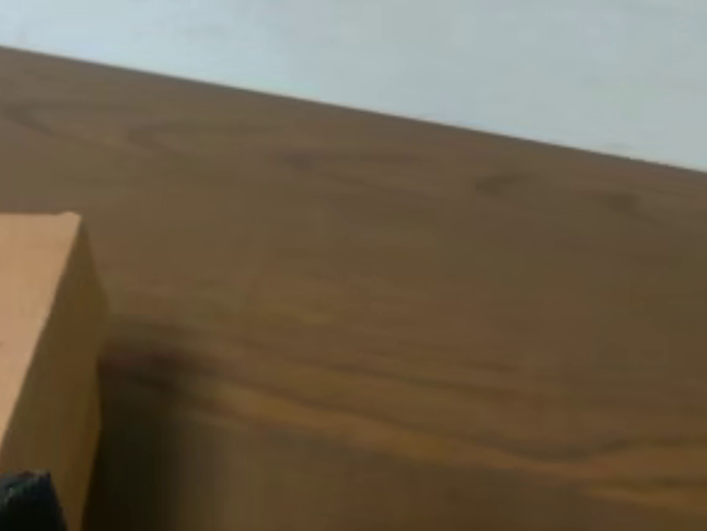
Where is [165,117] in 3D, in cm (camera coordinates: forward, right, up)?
(57.2, -13.2, 10.7)

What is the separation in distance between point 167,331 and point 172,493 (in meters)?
0.097

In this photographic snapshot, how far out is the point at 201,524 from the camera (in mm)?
294

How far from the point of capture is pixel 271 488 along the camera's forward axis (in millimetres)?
311

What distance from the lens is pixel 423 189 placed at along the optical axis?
0.523 metres

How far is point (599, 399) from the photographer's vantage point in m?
0.368

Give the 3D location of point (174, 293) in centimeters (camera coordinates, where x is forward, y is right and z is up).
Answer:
(40.7, -8.9, -1.4)

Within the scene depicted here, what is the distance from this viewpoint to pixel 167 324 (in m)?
0.386

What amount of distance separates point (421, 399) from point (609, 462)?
0.287 feet

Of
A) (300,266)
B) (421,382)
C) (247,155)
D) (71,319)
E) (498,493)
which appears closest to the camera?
(71,319)

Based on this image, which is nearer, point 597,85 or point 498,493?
point 498,493

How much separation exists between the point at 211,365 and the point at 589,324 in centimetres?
19.9

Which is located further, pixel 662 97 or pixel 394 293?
pixel 662 97

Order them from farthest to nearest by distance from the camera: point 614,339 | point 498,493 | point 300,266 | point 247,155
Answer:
point 247,155, point 300,266, point 614,339, point 498,493

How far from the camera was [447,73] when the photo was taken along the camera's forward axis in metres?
0.588

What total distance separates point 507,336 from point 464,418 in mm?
68

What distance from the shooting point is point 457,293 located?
431mm

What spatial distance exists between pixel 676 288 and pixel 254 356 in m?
0.255

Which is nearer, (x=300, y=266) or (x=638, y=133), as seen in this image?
(x=300, y=266)

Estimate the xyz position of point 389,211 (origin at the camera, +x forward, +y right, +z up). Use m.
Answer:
(0.497, 0.024, 0.035)

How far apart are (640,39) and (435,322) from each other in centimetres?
29.7

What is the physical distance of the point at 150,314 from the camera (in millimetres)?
392

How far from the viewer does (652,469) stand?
0.332m
